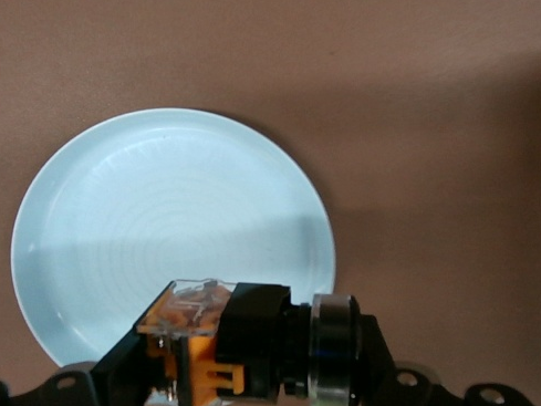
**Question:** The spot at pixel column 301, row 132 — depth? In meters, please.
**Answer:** 0.258 m.

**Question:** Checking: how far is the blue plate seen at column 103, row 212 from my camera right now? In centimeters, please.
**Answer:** 25.9 cm.

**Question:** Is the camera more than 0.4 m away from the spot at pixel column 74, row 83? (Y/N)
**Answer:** N.

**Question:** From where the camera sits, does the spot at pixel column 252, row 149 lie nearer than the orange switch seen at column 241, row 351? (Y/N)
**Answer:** N.

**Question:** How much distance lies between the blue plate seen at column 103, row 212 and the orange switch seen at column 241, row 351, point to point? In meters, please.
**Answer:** 0.168 m.

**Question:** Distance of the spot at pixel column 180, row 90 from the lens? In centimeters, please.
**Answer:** 25.0 cm.

